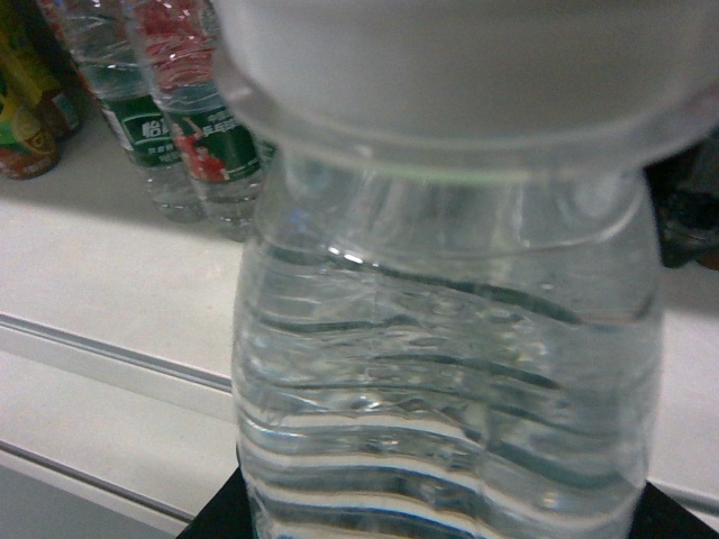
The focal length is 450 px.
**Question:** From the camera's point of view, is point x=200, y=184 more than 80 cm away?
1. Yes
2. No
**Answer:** 2.

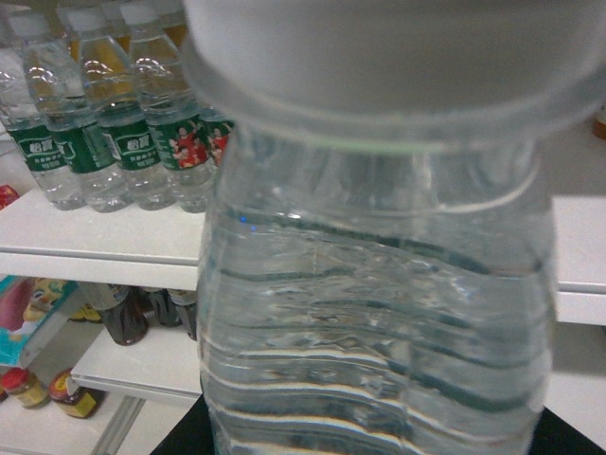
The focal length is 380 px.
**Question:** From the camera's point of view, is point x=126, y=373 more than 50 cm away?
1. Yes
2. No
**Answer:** 1.

